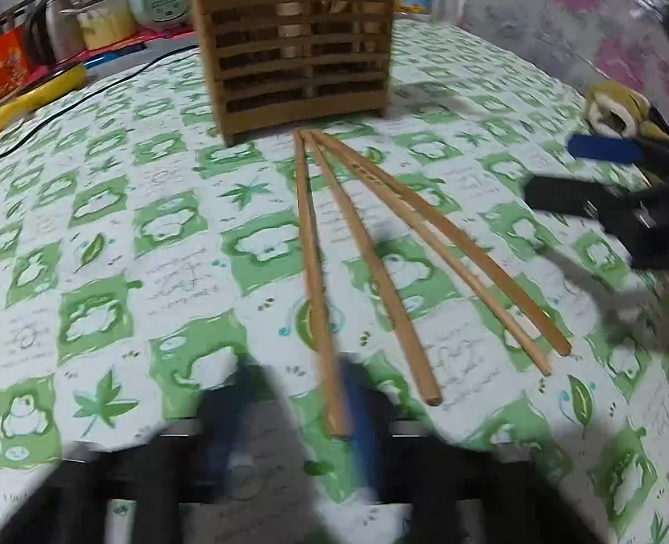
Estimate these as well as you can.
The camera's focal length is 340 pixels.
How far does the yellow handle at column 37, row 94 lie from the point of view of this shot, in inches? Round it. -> around 14 inches
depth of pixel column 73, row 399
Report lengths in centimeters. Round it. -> around 10 centimeters
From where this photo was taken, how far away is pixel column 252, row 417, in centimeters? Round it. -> around 11 centimeters
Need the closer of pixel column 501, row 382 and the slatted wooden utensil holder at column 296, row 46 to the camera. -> pixel column 501, row 382
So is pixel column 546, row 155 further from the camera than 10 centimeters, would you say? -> yes
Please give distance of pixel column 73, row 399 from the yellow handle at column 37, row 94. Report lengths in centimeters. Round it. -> around 59 centimeters
